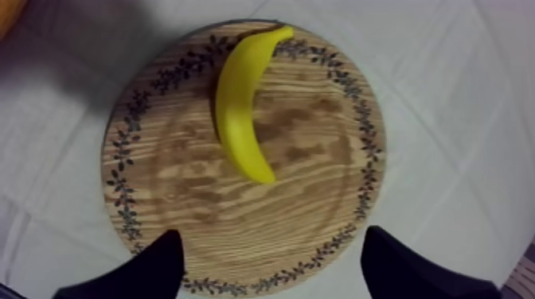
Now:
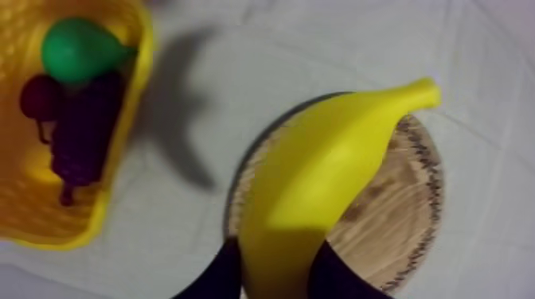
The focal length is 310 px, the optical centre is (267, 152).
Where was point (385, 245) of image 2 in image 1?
[282, 235]
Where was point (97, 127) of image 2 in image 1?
out of view
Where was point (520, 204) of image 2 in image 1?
[452, 247]
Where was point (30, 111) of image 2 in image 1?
out of view
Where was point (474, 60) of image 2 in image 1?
[449, 69]
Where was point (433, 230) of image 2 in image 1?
[345, 238]
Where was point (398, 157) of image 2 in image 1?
[325, 136]
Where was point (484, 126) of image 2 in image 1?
[438, 145]
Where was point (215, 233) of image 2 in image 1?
[86, 151]
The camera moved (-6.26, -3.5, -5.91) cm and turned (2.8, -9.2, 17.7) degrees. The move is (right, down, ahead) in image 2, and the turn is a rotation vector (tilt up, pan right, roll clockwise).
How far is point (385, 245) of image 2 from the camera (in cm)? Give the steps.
In image 1: (282, 235)
Lens distortion: too large to triangulate
Depth by eye ≈ 39.7 cm
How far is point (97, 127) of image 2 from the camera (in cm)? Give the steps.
In image 1: out of view, so can't triangulate
Depth by eye ≈ 25.3 cm
